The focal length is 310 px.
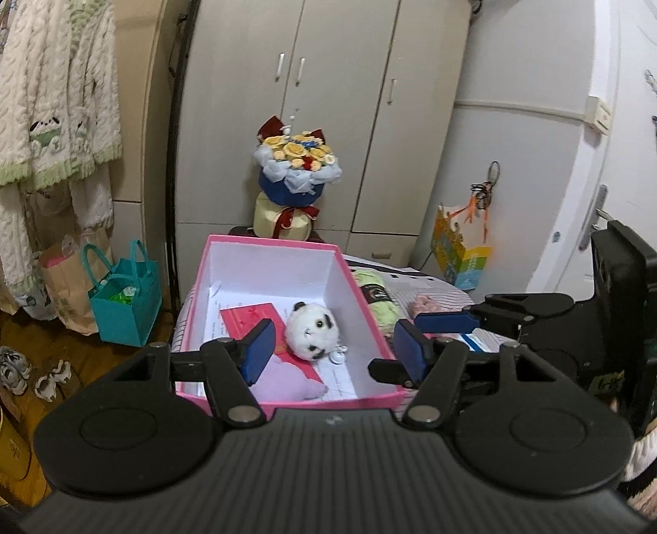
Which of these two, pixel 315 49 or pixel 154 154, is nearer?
pixel 315 49

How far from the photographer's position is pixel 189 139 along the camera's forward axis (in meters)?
0.925

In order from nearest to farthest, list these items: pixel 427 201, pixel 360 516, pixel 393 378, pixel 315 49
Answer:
pixel 360 516, pixel 393 378, pixel 315 49, pixel 427 201

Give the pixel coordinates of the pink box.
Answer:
[288, 405]

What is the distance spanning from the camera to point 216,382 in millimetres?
72

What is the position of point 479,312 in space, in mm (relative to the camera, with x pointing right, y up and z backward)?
(116, -47, -219)

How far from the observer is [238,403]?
0.062m

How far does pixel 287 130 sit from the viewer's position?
865 mm

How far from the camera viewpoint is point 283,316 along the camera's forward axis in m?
0.477

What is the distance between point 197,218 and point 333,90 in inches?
26.76

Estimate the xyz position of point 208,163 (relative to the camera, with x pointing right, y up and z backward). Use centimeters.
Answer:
(-43.0, 31.5, -98.4)

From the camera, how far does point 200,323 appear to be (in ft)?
1.159

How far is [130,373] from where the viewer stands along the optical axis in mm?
73

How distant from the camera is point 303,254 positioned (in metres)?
0.487

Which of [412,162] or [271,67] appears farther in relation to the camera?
[412,162]

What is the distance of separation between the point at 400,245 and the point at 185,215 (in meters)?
0.937

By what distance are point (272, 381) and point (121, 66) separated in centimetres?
119.2

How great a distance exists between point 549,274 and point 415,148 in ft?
2.374
